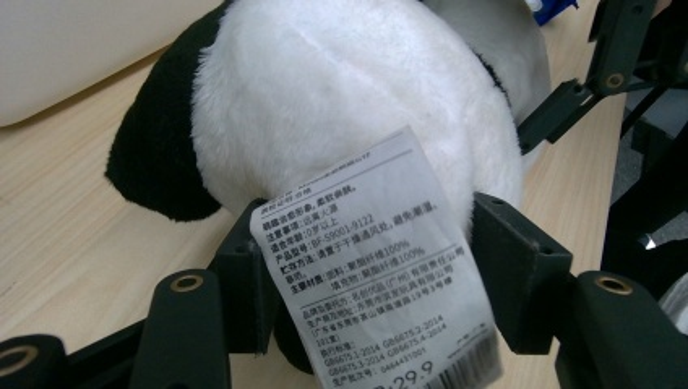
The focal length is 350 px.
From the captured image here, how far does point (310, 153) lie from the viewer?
97 millimetres

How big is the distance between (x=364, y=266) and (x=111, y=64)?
241 mm

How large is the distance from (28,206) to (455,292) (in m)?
0.23

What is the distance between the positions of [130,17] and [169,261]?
0.15 meters

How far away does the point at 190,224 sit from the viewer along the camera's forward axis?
199 millimetres

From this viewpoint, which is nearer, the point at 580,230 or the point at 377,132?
the point at 377,132

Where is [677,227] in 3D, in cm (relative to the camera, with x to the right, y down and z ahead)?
(106.4, 10.8, 110.8)

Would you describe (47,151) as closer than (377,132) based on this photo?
No

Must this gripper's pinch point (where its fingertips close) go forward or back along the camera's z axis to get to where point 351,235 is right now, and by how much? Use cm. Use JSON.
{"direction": "back", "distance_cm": 4.2}

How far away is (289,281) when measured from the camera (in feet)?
0.24

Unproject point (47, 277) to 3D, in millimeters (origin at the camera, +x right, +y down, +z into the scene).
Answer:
(-148, 42, 175)

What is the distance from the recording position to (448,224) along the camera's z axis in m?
0.07

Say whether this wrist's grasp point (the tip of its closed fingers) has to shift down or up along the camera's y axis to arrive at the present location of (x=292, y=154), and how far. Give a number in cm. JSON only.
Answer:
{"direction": "up", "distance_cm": 1.8}

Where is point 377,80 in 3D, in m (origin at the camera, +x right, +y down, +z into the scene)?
(0.010, -0.032, 0.099)

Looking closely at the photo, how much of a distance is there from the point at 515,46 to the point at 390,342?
0.14 metres

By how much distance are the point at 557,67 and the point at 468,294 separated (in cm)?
33.8

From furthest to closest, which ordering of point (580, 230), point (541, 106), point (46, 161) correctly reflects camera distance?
point (580, 230)
point (46, 161)
point (541, 106)

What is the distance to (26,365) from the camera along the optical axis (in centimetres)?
5.0

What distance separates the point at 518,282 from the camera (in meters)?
0.08

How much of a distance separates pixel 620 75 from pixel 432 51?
3.41 inches

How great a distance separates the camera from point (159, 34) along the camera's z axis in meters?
0.24

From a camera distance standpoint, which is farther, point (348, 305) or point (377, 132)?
point (377, 132)

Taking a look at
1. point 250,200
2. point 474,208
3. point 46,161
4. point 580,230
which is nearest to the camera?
point 474,208

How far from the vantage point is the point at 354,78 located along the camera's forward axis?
9.9 cm

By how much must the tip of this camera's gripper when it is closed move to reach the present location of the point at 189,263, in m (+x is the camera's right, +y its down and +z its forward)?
(-0.093, 0.031, 0.076)

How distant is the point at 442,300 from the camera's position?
0.07m

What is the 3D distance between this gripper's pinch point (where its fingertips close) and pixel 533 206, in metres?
0.18
